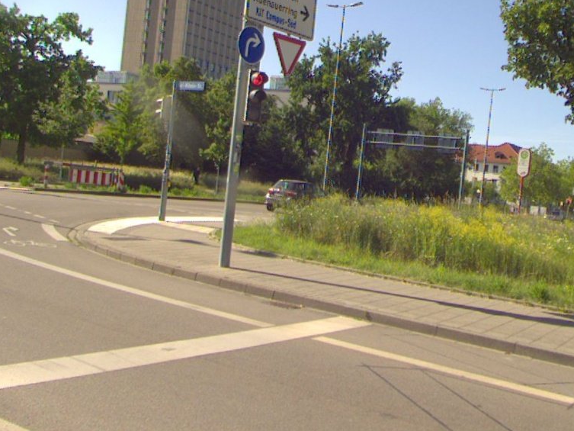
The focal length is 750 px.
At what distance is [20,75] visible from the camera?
51.2 meters

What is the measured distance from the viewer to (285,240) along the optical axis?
15.7 m

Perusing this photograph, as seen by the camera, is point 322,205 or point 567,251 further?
point 322,205

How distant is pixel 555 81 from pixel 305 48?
14754mm

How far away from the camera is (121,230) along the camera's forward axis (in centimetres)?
1706

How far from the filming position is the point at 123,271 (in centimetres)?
1170

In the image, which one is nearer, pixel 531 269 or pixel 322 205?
pixel 531 269

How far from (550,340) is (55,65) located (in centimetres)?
5274

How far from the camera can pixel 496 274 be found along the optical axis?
13523 millimetres

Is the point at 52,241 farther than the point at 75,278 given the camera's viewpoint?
Yes

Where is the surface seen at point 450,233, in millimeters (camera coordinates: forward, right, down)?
(14777, 3247, 353)

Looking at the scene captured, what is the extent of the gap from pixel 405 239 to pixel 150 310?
23.4 ft

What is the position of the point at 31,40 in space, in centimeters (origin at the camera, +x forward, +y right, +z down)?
(5714, -1898, -1257)

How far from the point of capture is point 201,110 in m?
70.6

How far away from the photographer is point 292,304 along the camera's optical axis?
414 inches

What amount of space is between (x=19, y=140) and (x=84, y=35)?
9388 mm

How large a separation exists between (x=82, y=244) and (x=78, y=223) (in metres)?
3.19

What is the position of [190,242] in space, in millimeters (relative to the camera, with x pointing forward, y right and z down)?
(15641, -1953, 545)

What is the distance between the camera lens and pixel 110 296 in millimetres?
9440

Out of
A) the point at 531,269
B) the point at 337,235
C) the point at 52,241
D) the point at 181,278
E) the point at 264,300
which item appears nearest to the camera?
the point at 264,300

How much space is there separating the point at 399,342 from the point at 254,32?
5.93m

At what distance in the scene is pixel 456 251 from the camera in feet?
46.4

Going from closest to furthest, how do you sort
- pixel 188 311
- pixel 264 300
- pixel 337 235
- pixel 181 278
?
pixel 188 311 < pixel 264 300 < pixel 181 278 < pixel 337 235
